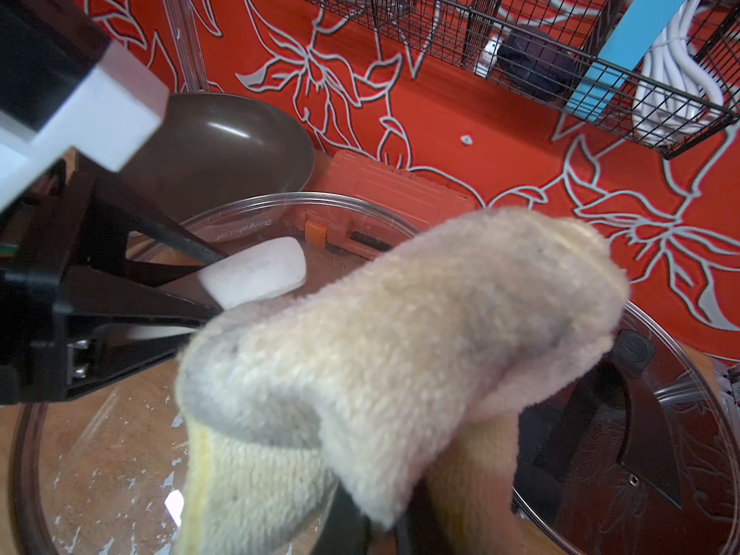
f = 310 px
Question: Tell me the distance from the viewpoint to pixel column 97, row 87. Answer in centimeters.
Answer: 10.5cm.

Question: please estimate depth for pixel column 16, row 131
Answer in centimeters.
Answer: 10.5cm.

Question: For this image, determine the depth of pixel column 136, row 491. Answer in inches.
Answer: 11.9in.

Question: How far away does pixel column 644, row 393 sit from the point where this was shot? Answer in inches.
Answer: 9.9in.

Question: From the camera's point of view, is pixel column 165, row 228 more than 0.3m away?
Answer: No.

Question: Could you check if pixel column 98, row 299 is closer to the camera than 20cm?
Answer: Yes.

